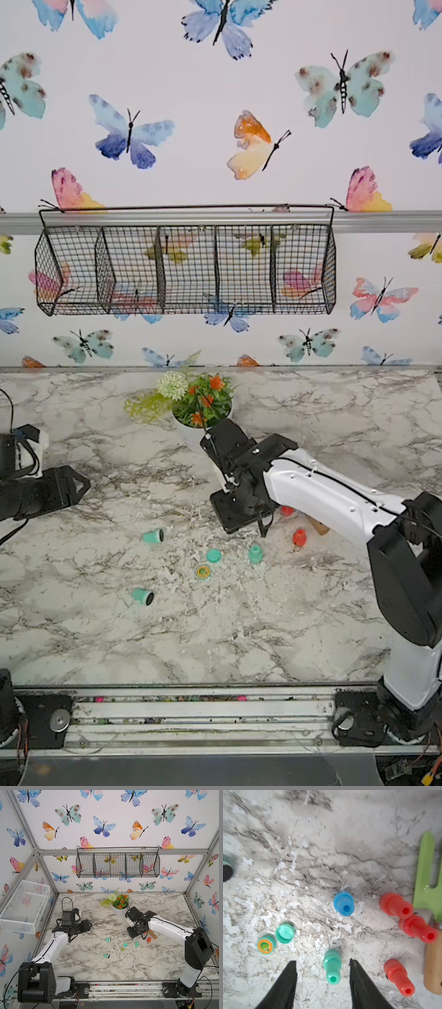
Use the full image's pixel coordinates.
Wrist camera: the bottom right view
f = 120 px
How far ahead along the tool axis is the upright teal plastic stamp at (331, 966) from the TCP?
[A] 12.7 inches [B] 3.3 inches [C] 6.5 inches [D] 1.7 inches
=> [D] 1.7 inches
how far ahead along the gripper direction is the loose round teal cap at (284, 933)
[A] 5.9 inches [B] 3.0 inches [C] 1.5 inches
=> [B] 3.0 inches
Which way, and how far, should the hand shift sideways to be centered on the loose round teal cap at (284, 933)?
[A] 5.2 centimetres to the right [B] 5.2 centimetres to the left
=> [B] 5.2 centimetres to the left
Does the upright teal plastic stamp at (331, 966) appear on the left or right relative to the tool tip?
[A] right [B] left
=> [A] right
